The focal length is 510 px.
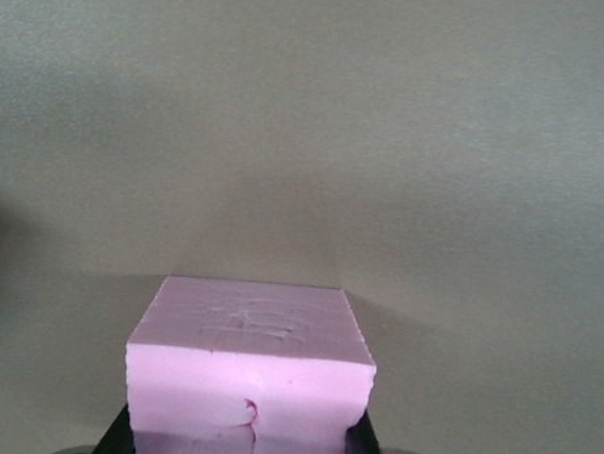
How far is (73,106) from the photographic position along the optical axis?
0.17 meters

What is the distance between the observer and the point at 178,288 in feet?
0.55

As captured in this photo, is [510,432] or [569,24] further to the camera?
[510,432]

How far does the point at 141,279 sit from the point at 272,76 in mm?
83

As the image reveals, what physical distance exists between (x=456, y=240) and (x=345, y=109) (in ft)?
0.20

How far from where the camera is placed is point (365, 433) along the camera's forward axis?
132 millimetres

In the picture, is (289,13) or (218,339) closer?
(218,339)

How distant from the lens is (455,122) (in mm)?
174

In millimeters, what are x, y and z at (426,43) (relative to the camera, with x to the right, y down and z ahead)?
(40, -59, 169)

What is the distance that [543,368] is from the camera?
0.19 metres

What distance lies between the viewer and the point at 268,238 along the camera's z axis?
0.584 ft

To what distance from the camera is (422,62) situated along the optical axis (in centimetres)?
17.0

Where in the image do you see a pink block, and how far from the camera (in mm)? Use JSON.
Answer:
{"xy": [246, 360], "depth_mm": 127}

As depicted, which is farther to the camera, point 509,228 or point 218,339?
point 509,228

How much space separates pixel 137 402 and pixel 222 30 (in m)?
0.12

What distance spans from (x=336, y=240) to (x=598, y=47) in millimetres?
106

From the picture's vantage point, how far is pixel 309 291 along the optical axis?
0.584 feet

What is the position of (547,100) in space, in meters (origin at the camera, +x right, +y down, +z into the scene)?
(0.082, -0.042, 0.175)
